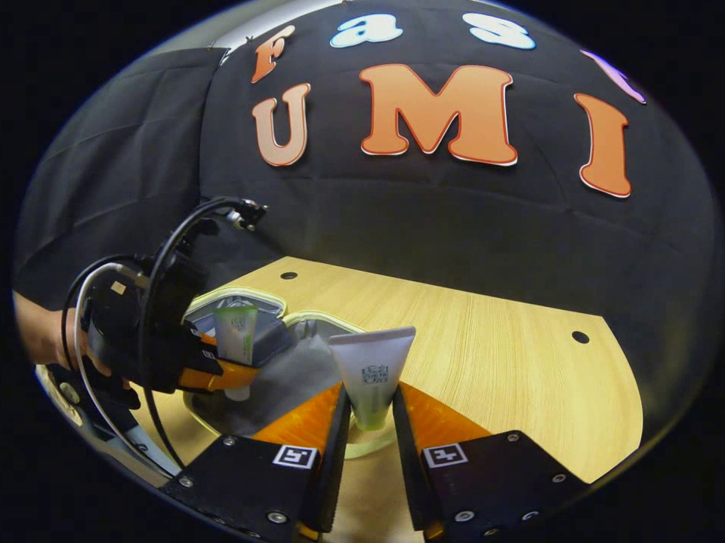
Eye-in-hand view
What depth would a depth sensor at the camera report for the spot at x=353, y=384? Roughly is fine. 0.11 metres
Tell me the distance from the viewpoint to the spot at x=490, y=205. Roughly is fine. 0.46 metres
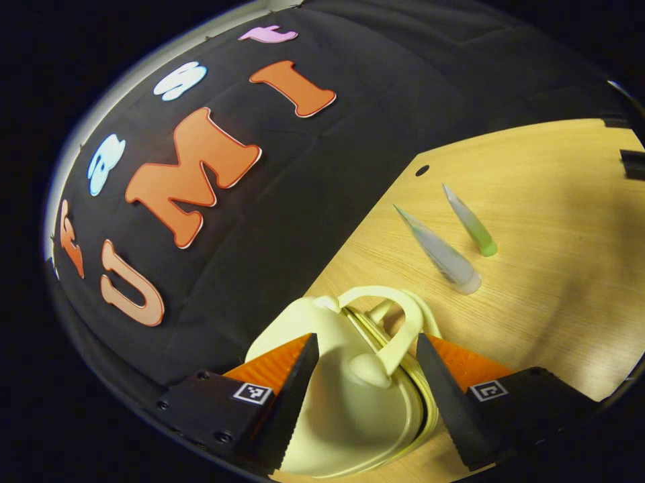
What depth would a depth sensor at the camera report for the spot at x=462, y=320? Roughly is fine. 0.21 metres
Tell me the distance from the viewpoint to the spot at x=444, y=146. Roughly is fine. 0.59 metres
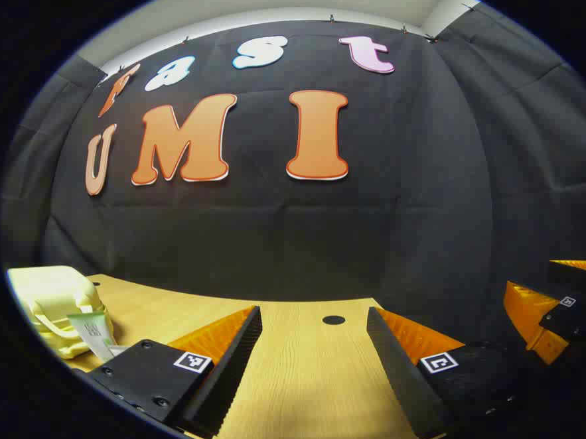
What depth would a depth sensor at the camera report for the spot at x=411, y=123? Roughly is fine. 0.54 metres
Tell me the distance from the viewpoint to the spot at x=164, y=260. Roughly is fine. 0.63 metres
